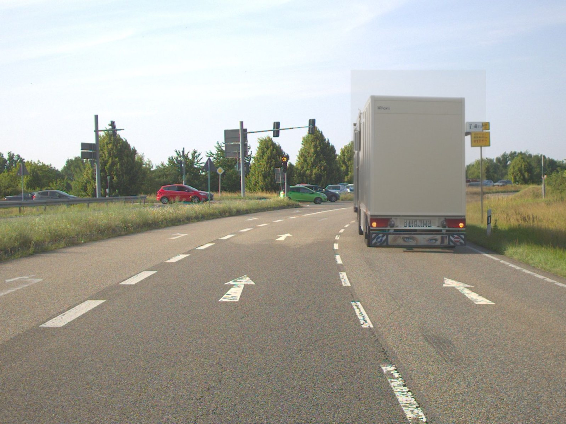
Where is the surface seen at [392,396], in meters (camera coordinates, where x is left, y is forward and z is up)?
(-0.81, 8.91, -1.35)

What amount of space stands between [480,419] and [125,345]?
484cm

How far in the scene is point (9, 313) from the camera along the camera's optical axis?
14850 millimetres

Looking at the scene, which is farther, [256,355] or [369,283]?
[369,283]

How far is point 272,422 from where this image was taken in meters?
7.99

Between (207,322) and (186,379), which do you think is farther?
(207,322)

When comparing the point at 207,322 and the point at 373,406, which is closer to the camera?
the point at 373,406

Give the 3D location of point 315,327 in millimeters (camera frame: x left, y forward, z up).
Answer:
(-367, 13555, -1285)

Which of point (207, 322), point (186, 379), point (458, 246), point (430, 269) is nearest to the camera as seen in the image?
point (186, 379)

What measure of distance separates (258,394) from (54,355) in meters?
2.94

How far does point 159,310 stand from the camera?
15.5 meters

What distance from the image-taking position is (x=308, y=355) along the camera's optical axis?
36.8 ft

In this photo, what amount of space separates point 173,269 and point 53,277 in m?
2.83

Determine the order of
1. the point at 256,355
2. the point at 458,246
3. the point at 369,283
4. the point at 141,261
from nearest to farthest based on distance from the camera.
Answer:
the point at 256,355, the point at 369,283, the point at 141,261, the point at 458,246

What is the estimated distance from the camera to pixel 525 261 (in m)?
25.9

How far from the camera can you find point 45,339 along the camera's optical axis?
40.4ft

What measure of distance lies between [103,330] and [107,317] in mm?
1328

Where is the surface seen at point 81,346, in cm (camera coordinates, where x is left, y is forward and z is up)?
(198, 1193, -131)

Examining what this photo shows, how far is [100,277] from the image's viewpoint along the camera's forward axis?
2080cm

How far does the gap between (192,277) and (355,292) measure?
153 inches

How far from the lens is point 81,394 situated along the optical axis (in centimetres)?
914

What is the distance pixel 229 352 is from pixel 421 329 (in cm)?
279

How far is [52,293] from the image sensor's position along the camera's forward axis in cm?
1769
